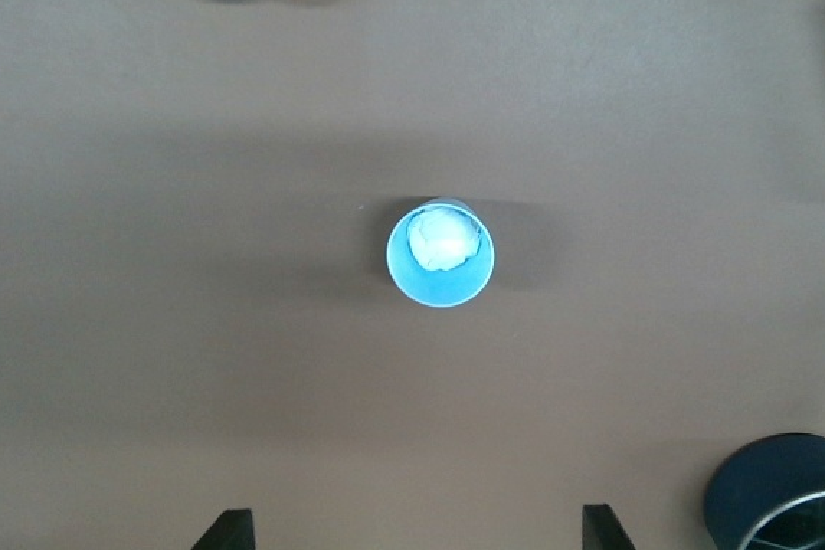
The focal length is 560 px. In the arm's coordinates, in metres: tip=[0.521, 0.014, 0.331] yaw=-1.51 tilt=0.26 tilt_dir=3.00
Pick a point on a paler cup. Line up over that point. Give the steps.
Paler cup: at (441, 252)
Spot straight below the gripper: (460, 245)
Offset right in the picture ≈ -0.015 m
Offset up in the picture ≈ -0.006 m
Picture right, in the arm's axes = (cos(yaw), sin(yaw)) = (cos(-1.51), sin(-1.51)) = (0.061, -0.998)
Picture up, in the arm's axes = (-sin(yaw), cos(yaw)) = (0.998, 0.061)
Move = offset right × picture right + offset up × picture up = -0.015 × (0.061, -0.998) + (-0.006) × (0.998, 0.061) = (-0.007, 0.015) m
New position = tip + move = (0.521, 0.014) + (-0.007, 0.015) = (0.514, 0.029) m
Distance to move = √((-0.007)² + 0.015²) = 0.017 m
Already lined up (within 0.02 m)? 0.017 < 0.02, so yes
